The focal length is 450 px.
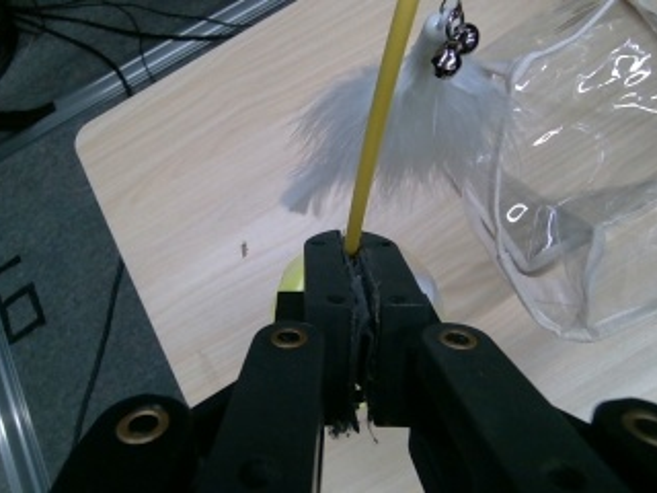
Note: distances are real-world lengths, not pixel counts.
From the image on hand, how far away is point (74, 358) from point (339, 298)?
3.923 feet

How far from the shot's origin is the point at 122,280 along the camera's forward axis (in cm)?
110.6

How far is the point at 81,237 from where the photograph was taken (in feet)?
3.764

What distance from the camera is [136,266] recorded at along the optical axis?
43.3cm

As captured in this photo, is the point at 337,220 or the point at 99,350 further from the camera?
the point at 99,350

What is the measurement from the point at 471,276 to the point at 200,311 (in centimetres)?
24.9

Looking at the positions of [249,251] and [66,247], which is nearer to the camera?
[249,251]

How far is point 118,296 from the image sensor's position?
1097mm

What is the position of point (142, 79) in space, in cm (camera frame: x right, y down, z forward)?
(-53.3, -48.0, 124.8)

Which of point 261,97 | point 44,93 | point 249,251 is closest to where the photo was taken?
point 249,251

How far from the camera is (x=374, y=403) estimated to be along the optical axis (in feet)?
0.284

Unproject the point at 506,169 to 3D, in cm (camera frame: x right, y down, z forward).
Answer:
(16.3, -7.1, 41.8)

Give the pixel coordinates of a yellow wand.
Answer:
[374,132]

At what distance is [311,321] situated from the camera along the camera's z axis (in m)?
0.088

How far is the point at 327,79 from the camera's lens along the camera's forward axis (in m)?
0.462

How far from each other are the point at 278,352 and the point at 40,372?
4.134 ft

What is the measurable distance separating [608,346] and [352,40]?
1.233 feet

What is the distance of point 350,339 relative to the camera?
0.290 ft
